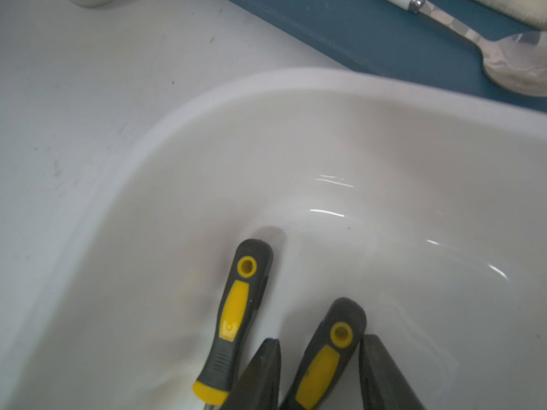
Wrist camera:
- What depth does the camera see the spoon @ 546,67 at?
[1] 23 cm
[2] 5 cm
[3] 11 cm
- 3
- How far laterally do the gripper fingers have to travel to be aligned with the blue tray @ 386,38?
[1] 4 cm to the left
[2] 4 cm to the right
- 2
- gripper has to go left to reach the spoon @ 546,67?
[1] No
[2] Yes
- 1
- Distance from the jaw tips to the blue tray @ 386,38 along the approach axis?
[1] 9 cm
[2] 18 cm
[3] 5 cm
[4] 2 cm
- 1
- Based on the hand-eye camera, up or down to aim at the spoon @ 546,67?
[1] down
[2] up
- 2
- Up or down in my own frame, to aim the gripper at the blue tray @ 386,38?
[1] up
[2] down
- 1
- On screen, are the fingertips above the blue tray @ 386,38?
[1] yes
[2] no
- 2
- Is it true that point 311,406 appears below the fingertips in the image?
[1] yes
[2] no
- 1
